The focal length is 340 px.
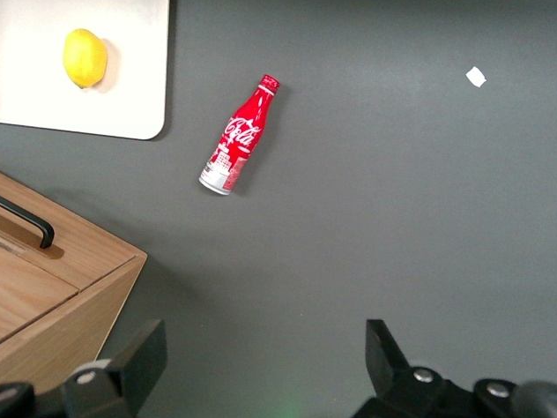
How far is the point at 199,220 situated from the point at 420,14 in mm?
469

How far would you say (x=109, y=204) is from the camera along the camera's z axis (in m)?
0.578

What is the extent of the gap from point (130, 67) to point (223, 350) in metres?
0.505

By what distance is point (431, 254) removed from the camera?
56.3 centimetres

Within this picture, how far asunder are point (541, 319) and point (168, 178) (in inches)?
26.82

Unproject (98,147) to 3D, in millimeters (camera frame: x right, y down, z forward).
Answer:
(-297, -101, 561)

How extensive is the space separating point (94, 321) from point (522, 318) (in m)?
0.696

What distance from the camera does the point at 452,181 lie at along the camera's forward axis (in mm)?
539

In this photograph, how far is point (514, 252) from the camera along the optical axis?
21.86 inches

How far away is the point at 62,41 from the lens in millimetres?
531

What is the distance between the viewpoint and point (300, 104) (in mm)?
530

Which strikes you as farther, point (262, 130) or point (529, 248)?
point (529, 248)

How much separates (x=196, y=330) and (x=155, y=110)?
386mm

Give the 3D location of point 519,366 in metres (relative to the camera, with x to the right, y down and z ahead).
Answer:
(0.430, 0.281, 0.594)

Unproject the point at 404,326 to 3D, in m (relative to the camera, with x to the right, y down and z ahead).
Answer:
(0.222, 0.207, 0.590)

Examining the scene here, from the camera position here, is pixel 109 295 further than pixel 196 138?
No

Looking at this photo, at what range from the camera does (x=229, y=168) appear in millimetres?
503

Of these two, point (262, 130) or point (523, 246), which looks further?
point (523, 246)

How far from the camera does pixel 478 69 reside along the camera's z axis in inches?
19.95

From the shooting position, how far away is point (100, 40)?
52.4cm

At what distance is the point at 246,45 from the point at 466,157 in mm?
386
